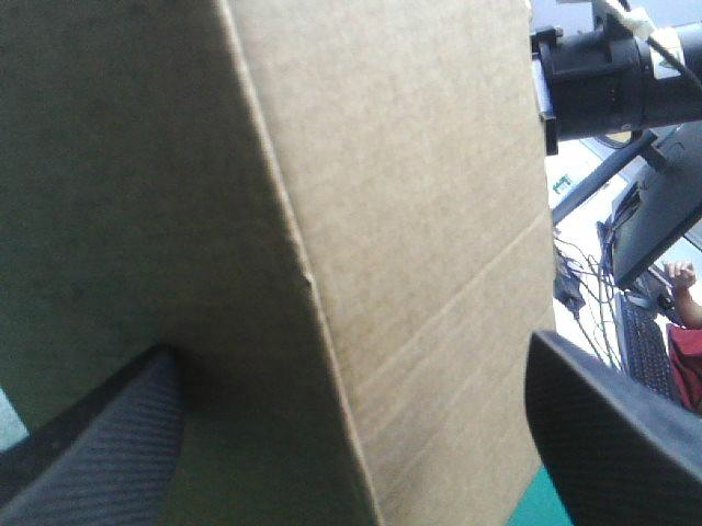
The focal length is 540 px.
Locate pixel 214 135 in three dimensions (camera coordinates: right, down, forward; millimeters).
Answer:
(-23, -18, 94)

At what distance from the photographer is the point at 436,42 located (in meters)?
0.137

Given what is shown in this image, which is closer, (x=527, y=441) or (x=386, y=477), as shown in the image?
(x=386, y=477)

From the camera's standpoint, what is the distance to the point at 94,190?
111mm

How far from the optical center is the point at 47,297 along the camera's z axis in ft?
0.433

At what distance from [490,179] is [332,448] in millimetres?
91

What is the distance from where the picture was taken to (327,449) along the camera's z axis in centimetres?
11.5

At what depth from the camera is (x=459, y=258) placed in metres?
0.149

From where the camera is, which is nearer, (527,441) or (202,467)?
(202,467)

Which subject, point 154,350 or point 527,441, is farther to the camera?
point 527,441

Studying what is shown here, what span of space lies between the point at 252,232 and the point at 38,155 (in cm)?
5.2

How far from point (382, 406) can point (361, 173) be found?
0.052 meters

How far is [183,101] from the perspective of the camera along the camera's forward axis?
94mm

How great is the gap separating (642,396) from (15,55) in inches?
5.07

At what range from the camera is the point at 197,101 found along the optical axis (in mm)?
93

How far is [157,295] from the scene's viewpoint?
116mm

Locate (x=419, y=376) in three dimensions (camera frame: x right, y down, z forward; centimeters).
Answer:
(1.8, 3.5, 13.5)
